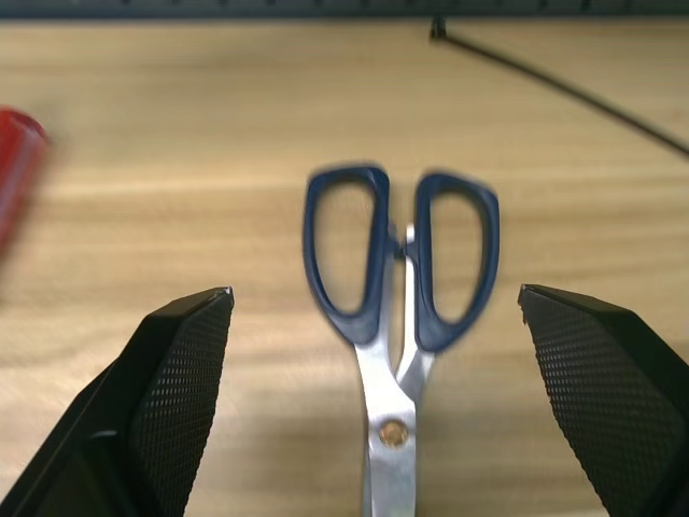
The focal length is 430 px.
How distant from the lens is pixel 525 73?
0.740 ft

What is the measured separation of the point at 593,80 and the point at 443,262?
0.14 meters

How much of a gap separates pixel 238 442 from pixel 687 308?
0.19m

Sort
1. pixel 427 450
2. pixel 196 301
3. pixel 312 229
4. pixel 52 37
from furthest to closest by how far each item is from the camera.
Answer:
pixel 52 37 → pixel 312 229 → pixel 427 450 → pixel 196 301

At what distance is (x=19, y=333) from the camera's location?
16.8 centimetres

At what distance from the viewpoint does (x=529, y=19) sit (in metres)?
0.24

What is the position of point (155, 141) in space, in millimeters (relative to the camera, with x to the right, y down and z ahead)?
(-91, -58, 204)

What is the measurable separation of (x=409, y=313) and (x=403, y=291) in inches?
0.42

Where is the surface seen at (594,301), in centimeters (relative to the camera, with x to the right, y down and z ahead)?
(5.1, 0.8, 8.5)

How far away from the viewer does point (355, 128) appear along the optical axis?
209mm

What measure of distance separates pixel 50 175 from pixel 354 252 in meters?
0.15

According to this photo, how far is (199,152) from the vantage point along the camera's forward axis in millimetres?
202

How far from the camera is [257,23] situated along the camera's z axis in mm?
233

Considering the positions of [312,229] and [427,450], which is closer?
[427,450]

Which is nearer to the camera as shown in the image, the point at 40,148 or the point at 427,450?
the point at 427,450

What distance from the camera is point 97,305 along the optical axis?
0.17m

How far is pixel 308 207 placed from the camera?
18.5 cm

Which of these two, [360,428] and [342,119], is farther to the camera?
[342,119]

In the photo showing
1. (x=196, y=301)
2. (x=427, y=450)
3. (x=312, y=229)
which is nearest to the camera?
(x=196, y=301)

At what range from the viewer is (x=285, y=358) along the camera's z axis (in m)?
0.17

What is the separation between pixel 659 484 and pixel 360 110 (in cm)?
19.1

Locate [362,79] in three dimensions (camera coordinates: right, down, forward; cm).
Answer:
(0.9, -9.5, 22.1)

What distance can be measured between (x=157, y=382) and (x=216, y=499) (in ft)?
0.36
